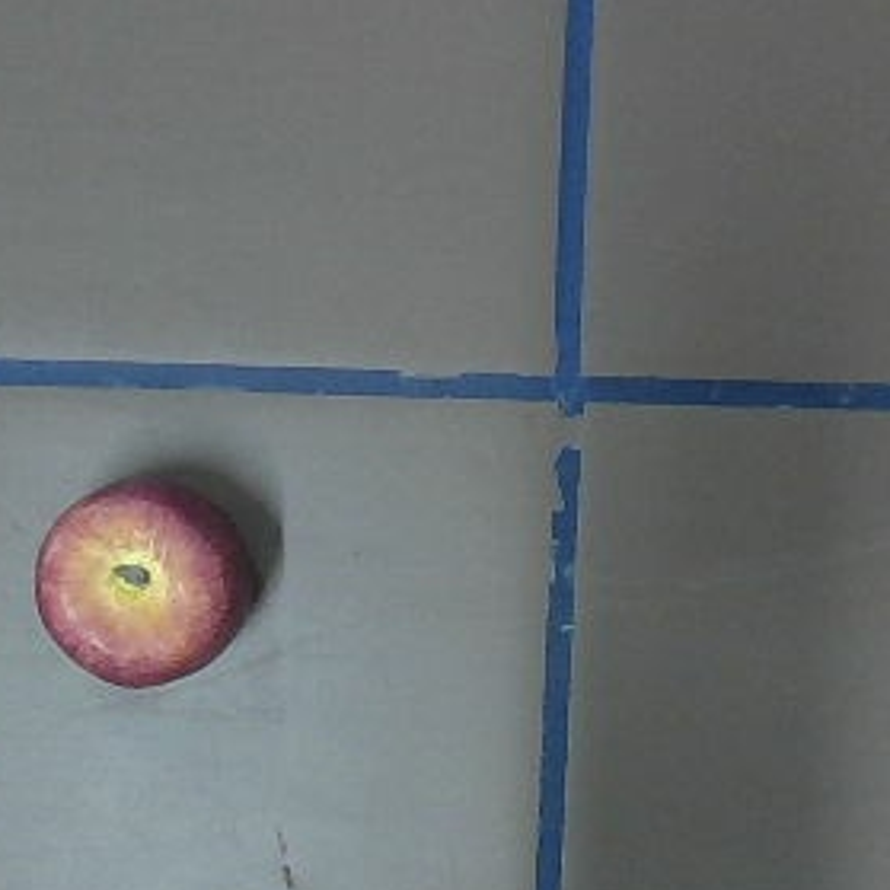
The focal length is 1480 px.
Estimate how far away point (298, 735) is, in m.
0.573
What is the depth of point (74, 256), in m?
0.544
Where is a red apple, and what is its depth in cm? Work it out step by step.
Location: (141, 582)
Edges: (47, 630), (241, 533)
Apparent size = √((241 − 47)² + (630 − 533)²) = 217 px
Actual size ≈ 7.7 cm
Distance from the camera = focal length × actual size / apparent size = 1480 × 7.7 / 217 = 52.5 cm
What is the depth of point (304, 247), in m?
0.543
